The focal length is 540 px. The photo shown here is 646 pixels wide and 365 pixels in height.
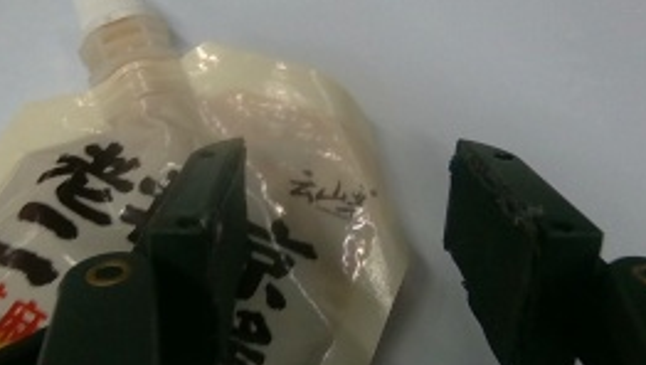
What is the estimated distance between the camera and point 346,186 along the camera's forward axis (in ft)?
0.36

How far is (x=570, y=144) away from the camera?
0.439ft

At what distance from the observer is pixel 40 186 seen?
10.8 cm

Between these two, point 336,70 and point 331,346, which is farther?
point 336,70

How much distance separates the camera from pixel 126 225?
0.338 ft

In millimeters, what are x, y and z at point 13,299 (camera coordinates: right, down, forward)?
(-55, 21, 93)

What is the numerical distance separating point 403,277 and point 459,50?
0.233 feet

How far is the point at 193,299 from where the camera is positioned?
0.07 metres

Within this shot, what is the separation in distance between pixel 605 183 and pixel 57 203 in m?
0.12

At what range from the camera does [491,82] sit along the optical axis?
0.14 m

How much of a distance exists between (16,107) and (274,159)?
0.07 m

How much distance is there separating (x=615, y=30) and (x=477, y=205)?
0.10 meters

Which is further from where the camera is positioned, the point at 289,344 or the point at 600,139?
the point at 600,139

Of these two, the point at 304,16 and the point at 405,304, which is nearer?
the point at 405,304

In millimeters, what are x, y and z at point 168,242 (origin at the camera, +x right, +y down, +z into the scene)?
(-20, 8, 69)

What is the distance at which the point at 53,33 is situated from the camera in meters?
0.14

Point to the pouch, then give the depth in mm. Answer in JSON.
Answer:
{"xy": [102, 215], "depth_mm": 104}

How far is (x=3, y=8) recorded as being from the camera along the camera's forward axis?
5.66 inches
